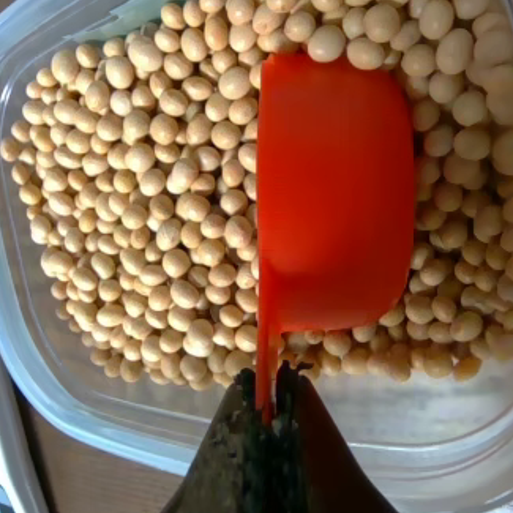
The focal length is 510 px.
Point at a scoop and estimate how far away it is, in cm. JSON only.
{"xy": [333, 161], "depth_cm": 9.8}
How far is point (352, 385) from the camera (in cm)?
13.1
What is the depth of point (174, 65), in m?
0.124
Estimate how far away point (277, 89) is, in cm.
10.3
